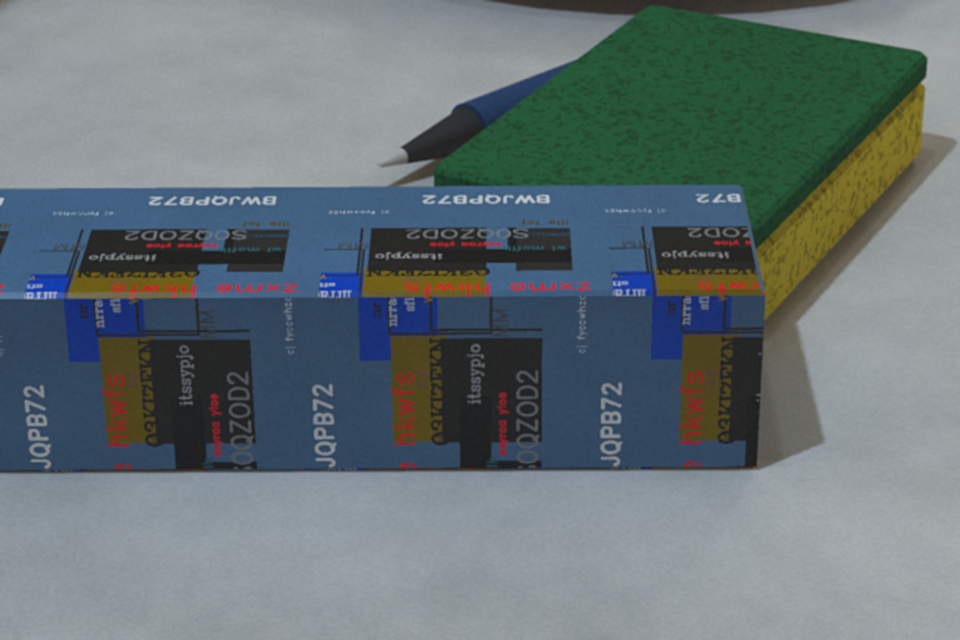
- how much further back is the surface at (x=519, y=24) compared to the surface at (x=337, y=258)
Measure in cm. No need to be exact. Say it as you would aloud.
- Twenty centimetres
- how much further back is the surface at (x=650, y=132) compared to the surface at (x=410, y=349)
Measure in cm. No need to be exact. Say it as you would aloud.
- Eight centimetres
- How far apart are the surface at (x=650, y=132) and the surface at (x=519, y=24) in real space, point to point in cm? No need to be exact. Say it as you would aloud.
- Thirteen centimetres
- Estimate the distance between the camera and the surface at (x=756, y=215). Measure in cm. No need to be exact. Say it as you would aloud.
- Forty-eight centimetres
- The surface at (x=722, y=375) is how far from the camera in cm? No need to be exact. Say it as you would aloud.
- Forty-four centimetres
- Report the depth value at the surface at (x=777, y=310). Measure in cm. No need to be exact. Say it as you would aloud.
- Fifty centimetres
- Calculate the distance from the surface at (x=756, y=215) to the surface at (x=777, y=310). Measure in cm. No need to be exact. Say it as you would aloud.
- Three centimetres
